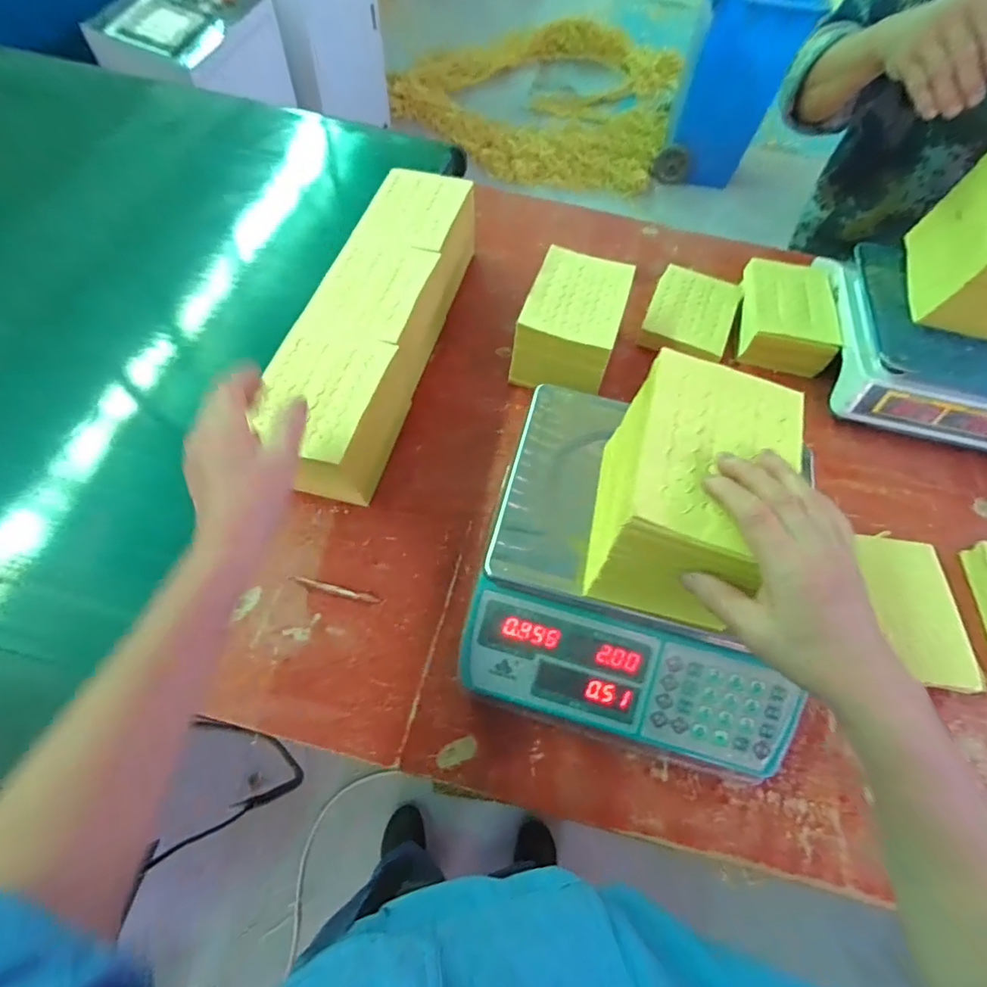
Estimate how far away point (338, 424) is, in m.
0.485
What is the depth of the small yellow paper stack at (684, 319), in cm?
72.0
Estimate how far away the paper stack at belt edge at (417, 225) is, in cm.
68.1
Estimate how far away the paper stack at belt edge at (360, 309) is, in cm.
61.7
